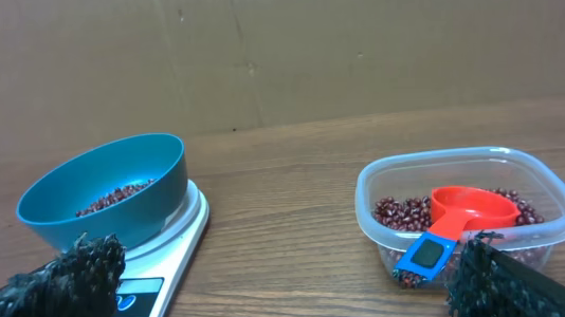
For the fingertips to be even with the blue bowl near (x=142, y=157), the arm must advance 317mm.
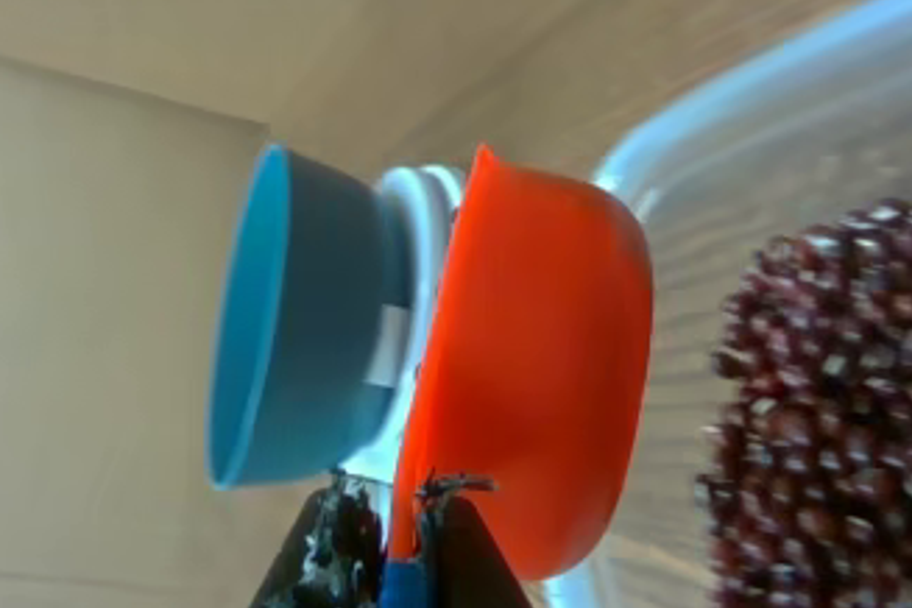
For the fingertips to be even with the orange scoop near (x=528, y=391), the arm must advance 23mm.
